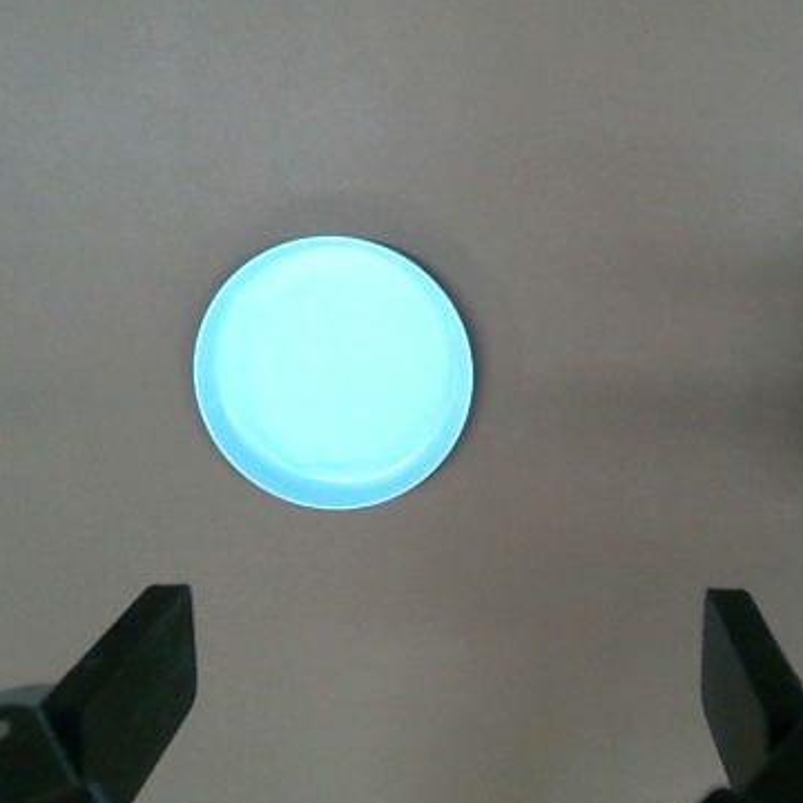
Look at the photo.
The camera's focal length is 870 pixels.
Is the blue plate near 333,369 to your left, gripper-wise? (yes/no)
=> Yes
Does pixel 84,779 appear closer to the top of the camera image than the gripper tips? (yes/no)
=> No
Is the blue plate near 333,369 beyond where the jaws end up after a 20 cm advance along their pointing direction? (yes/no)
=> Yes
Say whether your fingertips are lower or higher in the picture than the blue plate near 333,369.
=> Lower
